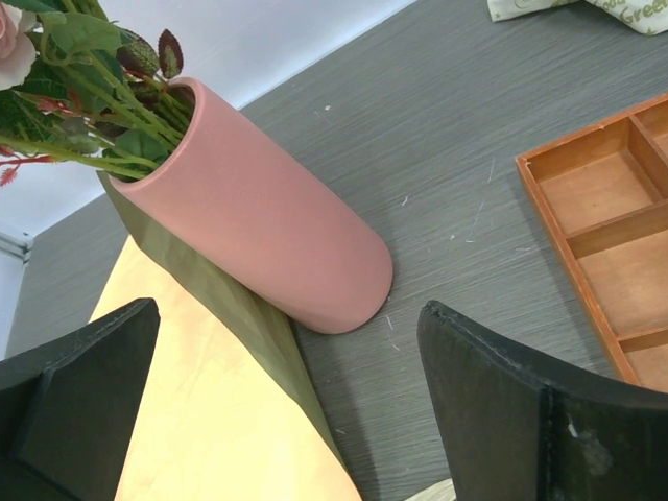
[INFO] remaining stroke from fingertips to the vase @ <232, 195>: 0.136 m
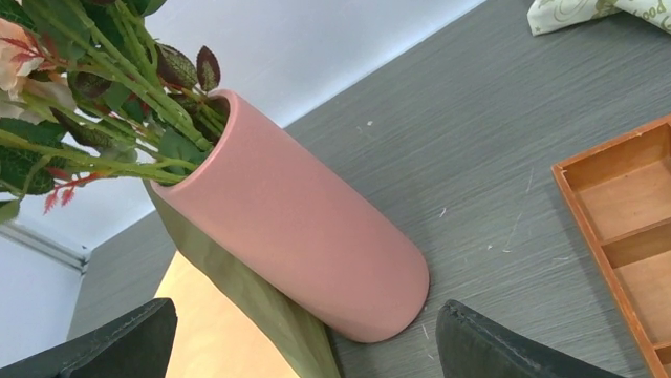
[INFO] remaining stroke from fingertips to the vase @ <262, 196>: 0.147 m
